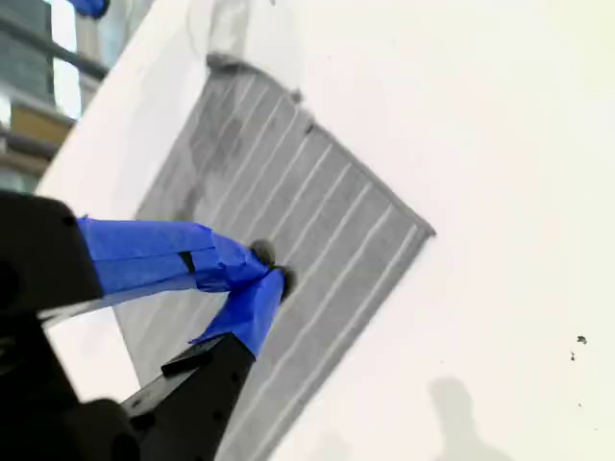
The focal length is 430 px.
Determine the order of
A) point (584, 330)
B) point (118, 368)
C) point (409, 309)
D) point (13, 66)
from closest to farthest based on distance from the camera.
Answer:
1. point (584, 330)
2. point (409, 309)
3. point (118, 368)
4. point (13, 66)

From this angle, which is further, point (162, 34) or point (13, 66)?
point (13, 66)

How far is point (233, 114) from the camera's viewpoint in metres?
0.411

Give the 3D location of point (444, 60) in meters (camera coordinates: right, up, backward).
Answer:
(0.083, 0.105, -0.271)

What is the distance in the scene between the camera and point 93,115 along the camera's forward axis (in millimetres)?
642

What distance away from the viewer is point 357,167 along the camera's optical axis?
0.979 ft

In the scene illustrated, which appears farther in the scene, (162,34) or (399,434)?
(162,34)

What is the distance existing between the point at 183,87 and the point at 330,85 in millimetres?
223

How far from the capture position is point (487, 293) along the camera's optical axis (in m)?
0.223

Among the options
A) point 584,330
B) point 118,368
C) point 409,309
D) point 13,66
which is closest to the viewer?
point 584,330

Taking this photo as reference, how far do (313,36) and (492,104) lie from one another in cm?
17.7

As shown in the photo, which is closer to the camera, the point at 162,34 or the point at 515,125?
the point at 515,125

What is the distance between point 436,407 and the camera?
228 mm

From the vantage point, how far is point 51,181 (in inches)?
27.87

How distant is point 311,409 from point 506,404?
12.2 cm

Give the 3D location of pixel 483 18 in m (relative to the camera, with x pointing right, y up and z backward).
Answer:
(0.102, 0.125, -0.258)

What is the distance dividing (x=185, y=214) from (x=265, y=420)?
21.5 cm

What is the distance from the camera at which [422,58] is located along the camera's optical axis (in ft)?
0.926

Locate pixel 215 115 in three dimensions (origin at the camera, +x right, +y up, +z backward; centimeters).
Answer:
(-9.5, 11.4, -43.2)

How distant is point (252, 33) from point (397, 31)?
176 millimetres

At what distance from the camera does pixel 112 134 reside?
58.2cm

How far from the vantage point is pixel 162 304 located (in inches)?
16.13

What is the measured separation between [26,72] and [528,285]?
284.0 cm
